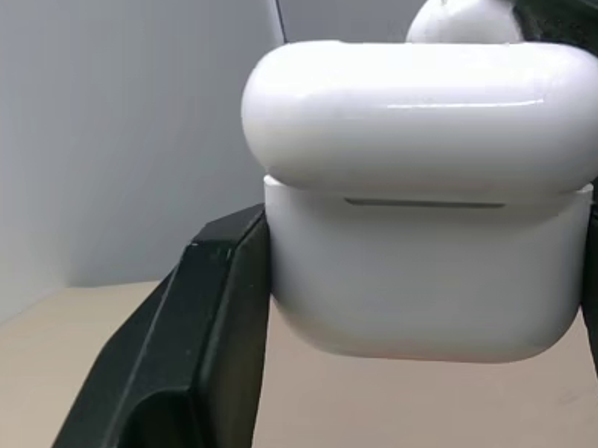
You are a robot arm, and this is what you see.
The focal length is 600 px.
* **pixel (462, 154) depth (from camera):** 7.2 centimetres.
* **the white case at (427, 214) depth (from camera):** 8.6 centimetres.
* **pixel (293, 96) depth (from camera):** 7.5 centimetres.
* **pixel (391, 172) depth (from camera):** 7.5 centimetres.
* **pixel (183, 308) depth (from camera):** 7.2 centimetres.
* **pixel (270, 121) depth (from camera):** 7.6 centimetres.
